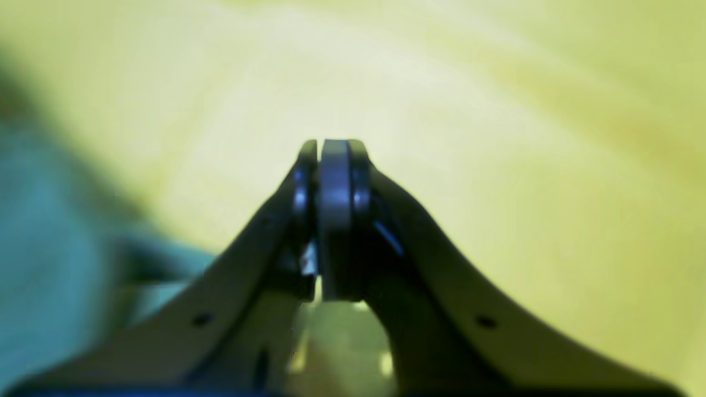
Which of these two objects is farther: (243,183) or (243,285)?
(243,183)

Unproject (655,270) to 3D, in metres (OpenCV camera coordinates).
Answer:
(0.146, 0.035, 0.191)

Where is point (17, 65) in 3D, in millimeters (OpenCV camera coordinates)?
(-161, -64, 172)

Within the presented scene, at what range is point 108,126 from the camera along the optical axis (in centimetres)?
17.4

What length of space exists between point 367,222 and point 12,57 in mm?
199

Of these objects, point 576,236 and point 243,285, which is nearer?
point 243,285

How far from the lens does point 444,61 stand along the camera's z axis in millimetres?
192

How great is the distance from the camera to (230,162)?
0.178 m

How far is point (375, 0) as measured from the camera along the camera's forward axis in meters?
0.191

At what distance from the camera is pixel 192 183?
0.176 metres

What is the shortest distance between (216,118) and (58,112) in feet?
0.244

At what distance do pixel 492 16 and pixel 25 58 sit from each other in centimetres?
23.3

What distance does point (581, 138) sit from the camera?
19.5 centimetres

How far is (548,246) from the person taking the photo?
7.40 inches

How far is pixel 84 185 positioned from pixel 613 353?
10.07 inches

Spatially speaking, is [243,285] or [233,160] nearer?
[243,285]

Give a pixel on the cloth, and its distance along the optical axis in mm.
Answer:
[519, 102], 193 mm

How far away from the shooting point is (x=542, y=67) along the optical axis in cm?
19.6
